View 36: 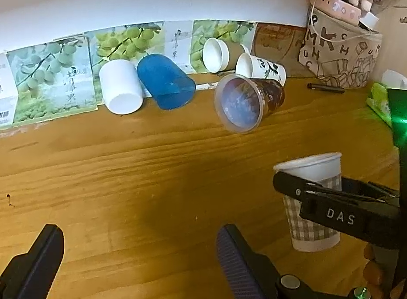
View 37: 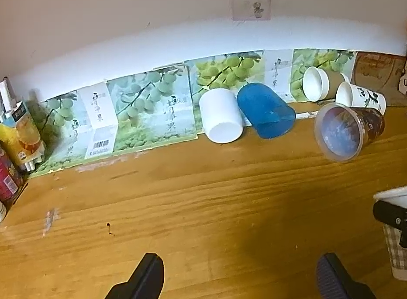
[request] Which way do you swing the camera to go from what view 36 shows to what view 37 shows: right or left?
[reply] left
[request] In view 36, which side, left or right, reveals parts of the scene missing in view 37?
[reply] right
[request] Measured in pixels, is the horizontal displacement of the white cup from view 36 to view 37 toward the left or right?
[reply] right
